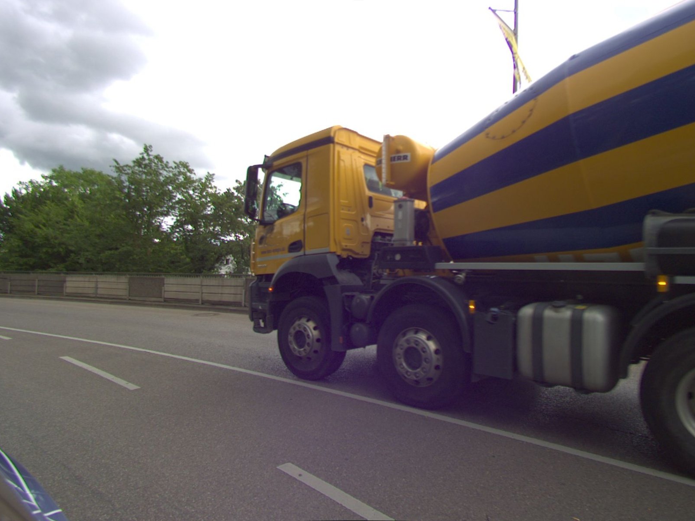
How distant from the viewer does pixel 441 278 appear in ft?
17.8

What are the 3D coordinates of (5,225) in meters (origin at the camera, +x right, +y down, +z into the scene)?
(-27.43, -2.79, 35.78)

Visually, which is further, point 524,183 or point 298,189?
point 298,189

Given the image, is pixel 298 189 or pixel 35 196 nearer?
pixel 298 189

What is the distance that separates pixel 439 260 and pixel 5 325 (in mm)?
11773

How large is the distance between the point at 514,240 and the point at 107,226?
33343 mm

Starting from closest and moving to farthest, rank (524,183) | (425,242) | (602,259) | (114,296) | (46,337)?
(602,259), (524,183), (425,242), (46,337), (114,296)

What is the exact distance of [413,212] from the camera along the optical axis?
16.3 ft

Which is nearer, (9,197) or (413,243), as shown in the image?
(413,243)

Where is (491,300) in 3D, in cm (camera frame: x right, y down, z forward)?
(154, 41, 455)

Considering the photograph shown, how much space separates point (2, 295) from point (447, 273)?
23404mm

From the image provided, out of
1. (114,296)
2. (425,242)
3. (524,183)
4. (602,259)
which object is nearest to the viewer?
(602,259)

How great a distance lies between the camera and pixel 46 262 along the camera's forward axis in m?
29.5

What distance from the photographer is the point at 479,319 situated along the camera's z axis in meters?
4.95

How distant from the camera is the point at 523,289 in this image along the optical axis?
4406 millimetres

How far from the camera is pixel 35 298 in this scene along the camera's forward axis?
1940 centimetres

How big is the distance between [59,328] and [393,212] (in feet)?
32.5

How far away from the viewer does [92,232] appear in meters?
31.6

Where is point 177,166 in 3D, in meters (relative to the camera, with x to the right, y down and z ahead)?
(-10.72, -5.81, 27.74)

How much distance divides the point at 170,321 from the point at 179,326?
3.81ft

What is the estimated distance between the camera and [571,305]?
3419mm

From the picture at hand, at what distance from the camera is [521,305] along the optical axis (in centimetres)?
433

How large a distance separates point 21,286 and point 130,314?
10842 millimetres
